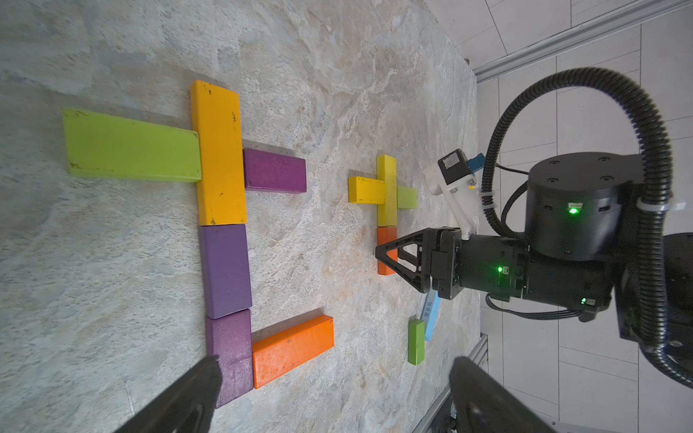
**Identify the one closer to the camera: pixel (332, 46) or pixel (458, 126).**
Pixel (332, 46) is nearer the lens.

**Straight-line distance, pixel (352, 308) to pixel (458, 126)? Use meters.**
About 0.503 meters, straight-line.

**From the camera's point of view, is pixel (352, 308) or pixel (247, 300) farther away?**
Looks like pixel (352, 308).

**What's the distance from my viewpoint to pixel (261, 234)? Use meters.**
Maybe 0.203 meters.

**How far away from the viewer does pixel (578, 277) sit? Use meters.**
Roughly 0.201 meters from the viewpoint.

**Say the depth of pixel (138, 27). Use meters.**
The camera is 0.146 meters from pixel (138, 27).

